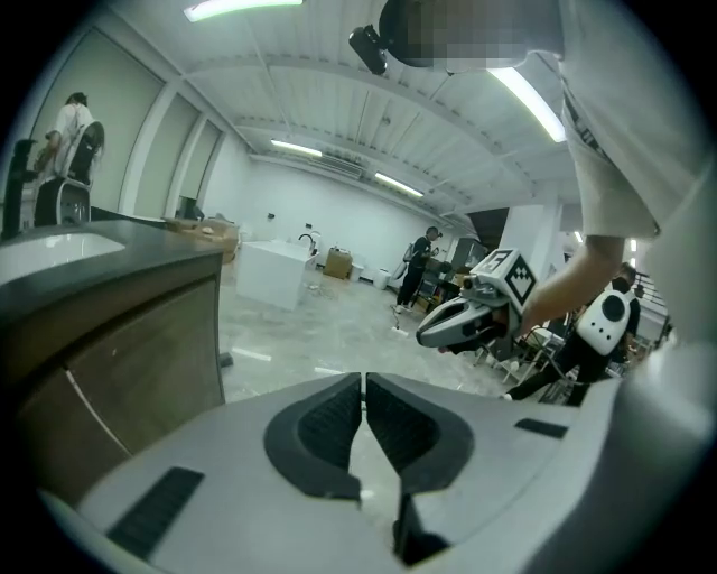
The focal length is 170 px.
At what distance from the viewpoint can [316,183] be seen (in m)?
4.12

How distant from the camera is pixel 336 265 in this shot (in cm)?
419.5

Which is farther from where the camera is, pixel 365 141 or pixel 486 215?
pixel 486 215

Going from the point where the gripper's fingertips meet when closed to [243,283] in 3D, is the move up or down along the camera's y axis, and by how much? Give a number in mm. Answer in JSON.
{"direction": "up", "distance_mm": 115}

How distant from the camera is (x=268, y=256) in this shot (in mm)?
1585

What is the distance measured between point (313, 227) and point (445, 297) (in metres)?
3.78

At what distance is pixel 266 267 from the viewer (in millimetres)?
1610

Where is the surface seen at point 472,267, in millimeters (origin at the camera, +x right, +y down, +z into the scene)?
(2502, -493, 3480)

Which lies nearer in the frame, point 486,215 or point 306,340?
point 306,340

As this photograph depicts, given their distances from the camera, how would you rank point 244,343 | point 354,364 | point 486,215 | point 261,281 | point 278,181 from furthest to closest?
point 278,181 → point 486,215 → point 261,281 → point 354,364 → point 244,343

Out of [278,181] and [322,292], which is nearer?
[322,292]

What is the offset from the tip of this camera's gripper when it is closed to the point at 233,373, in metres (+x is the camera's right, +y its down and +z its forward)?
(-0.747, 0.433, 0.652)

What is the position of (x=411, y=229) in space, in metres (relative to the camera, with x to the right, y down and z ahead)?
(1.465, -1.808, 4.857)

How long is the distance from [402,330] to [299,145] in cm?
407.1

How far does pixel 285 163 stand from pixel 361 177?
2.07 meters

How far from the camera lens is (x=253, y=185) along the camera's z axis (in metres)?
3.81

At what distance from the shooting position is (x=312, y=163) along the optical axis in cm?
355.1

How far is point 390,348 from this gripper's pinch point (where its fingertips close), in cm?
174.1

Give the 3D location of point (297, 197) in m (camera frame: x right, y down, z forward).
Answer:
(-1.815, -2.507, 4.147)

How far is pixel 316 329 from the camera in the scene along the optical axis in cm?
159.0

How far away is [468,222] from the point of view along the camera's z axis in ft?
14.06

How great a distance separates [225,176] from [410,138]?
13.407ft

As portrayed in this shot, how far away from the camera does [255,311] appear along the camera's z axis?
147.1 cm

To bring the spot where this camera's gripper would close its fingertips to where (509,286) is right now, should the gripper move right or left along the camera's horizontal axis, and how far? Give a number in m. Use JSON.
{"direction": "right", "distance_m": 0.179}

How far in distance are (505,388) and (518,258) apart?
2.34 metres

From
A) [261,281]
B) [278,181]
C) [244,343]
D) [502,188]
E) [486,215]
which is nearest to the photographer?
[244,343]

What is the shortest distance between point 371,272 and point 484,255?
3.12 metres
